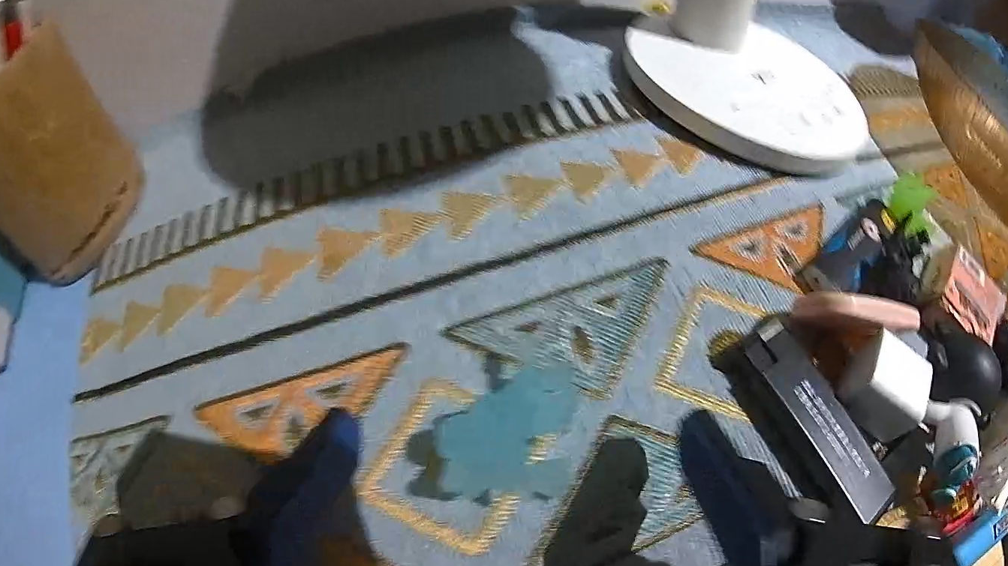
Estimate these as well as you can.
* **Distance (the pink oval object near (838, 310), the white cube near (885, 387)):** 31mm.
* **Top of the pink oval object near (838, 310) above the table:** 32mm.
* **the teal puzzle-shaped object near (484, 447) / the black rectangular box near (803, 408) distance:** 102mm.
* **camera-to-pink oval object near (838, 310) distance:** 124mm.
